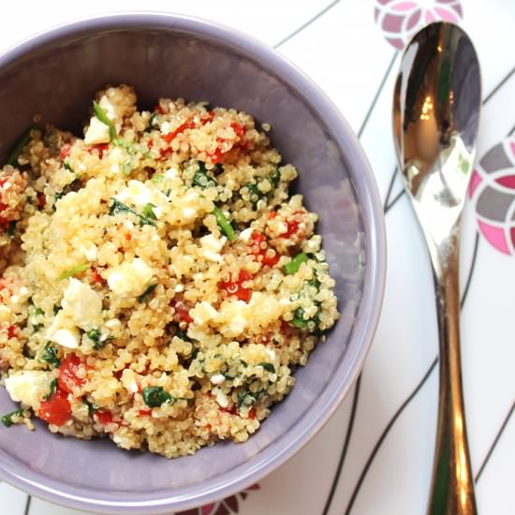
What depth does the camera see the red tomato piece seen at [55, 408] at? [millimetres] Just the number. 328
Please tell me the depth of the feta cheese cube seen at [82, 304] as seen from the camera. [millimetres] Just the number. 315
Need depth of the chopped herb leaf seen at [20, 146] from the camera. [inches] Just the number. 13.6
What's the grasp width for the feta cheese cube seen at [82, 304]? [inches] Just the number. 0.5
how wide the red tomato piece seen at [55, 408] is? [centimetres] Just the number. 1.1
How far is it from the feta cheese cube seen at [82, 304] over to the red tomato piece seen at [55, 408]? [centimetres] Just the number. 3.8
